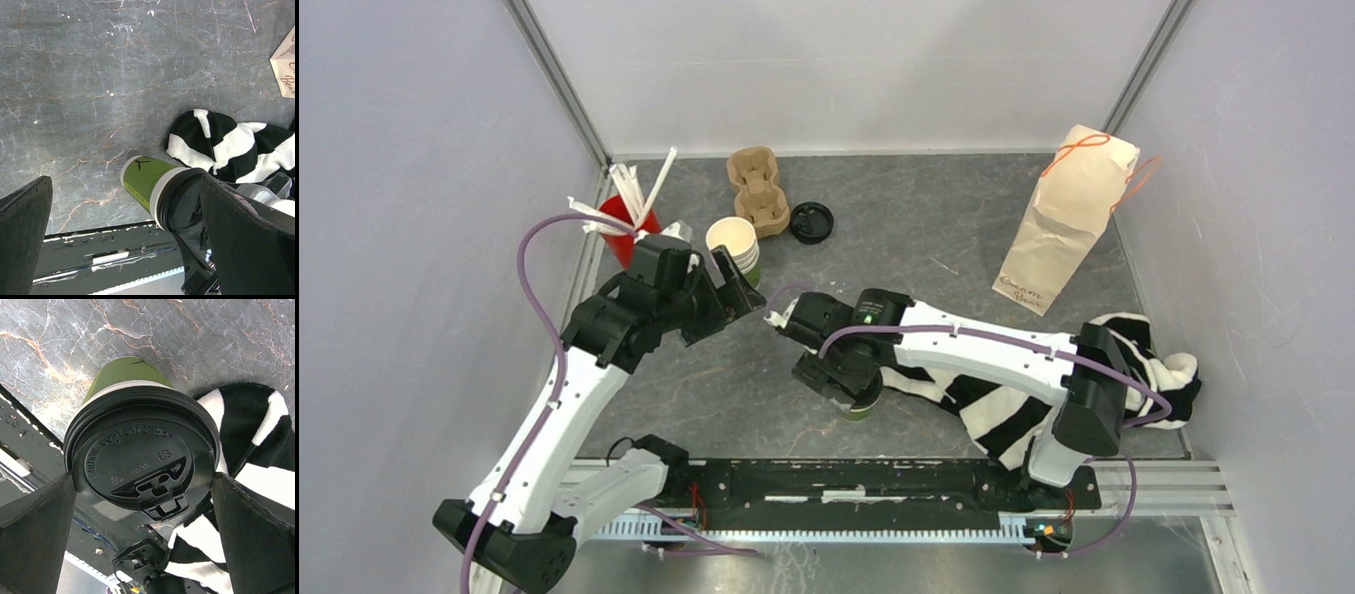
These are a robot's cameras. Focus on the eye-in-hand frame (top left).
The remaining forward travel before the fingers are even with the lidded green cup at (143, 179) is 11.5 centimetres.
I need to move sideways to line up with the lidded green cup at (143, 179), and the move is 2.3 centimetres right.
